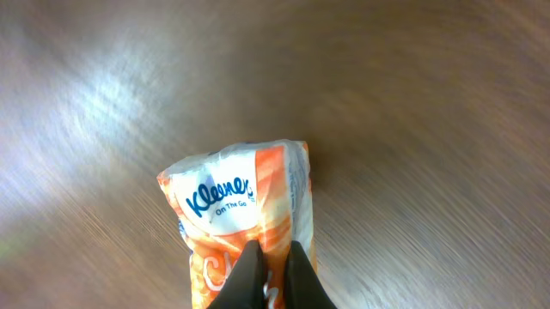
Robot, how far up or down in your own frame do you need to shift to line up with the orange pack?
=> up by 22 mm
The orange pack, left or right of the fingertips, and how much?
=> left by 11 mm
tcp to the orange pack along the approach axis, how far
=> 7 mm
